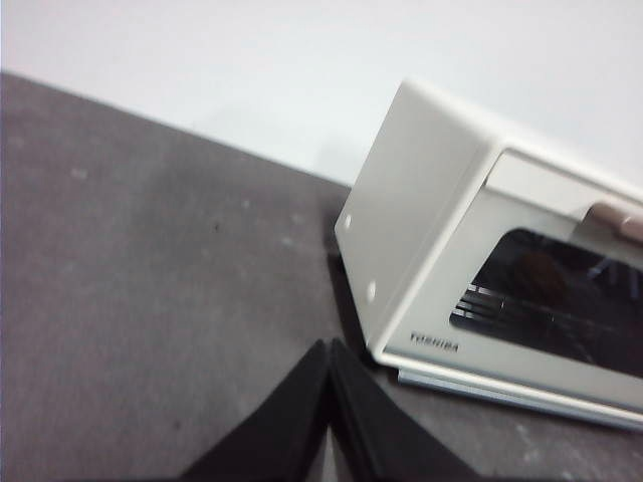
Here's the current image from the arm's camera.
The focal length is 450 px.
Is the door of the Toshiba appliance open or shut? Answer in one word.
Shut
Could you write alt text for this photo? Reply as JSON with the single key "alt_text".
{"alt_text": "A white Toshiba toaster oven on a dark surface against a pale background, with dark gripper tips at the bottom edge."}
I'd like the distance from the camera to the oven at x=472, y=261.
Around 30.3 centimetres
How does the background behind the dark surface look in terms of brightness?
Very bright, nearly washed out
